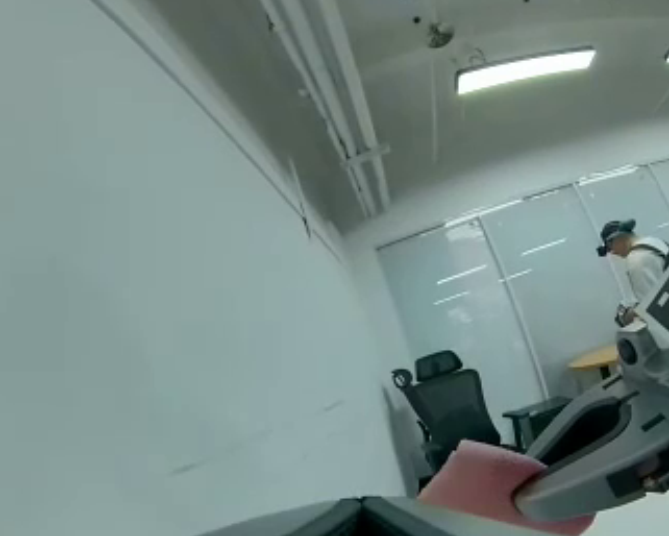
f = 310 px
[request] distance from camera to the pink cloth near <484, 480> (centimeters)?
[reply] Approx. 14.7 cm
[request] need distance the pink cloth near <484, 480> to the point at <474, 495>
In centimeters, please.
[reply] Approx. 1.2 cm
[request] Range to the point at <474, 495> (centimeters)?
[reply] Approx. 14.6 cm
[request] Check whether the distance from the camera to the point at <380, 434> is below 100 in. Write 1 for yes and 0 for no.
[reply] 1
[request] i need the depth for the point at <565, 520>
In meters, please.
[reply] Approx. 0.117 m
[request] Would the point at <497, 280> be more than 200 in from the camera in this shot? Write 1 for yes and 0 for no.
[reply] 0
